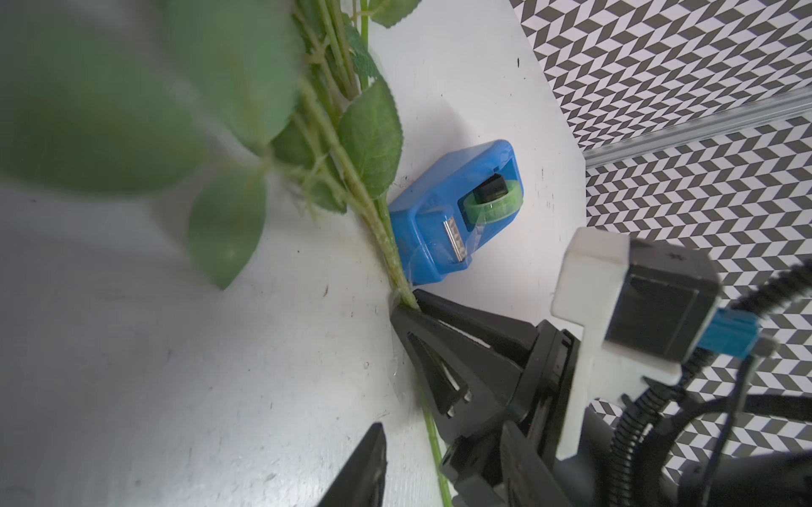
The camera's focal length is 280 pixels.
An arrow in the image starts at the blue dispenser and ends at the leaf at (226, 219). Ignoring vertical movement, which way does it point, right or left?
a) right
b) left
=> b
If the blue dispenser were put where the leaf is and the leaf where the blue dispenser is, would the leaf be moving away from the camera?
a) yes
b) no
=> a
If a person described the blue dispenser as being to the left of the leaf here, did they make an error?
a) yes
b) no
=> a
